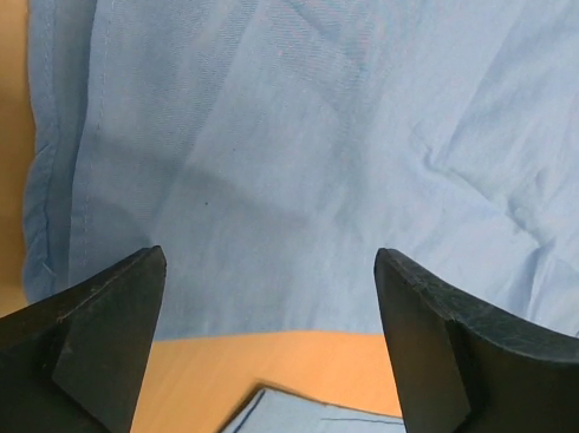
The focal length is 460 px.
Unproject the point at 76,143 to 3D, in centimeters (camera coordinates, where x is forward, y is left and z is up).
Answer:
(13.3, 6.2, 2.1)

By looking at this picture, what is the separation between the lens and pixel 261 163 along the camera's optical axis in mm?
171

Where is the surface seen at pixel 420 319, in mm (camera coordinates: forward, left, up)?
(104, -29, -23)

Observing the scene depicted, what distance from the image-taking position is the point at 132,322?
12.2cm

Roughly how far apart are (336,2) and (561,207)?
22.9 centimetres

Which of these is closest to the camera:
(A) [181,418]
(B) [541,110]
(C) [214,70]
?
(C) [214,70]

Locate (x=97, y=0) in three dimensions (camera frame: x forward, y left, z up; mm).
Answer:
(121, 51, 58)

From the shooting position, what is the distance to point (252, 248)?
18.4cm

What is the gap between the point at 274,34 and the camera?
154 millimetres

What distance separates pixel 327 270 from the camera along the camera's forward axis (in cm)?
21.1

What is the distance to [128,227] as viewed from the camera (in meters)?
0.15

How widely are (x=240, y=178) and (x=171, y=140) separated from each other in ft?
0.10

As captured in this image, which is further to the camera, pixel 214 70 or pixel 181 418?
pixel 181 418

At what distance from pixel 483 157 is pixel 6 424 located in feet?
0.75

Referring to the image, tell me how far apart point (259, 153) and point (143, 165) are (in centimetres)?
4.3

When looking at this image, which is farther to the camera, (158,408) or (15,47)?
(158,408)

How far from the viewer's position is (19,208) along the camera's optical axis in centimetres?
13.1

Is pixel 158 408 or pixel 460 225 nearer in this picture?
pixel 158 408

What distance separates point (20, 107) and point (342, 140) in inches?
4.54

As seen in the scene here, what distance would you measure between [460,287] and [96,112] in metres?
0.23

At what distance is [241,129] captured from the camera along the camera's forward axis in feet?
0.53

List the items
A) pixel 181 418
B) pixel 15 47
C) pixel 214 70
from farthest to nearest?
pixel 181 418
pixel 214 70
pixel 15 47

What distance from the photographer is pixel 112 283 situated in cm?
11.0
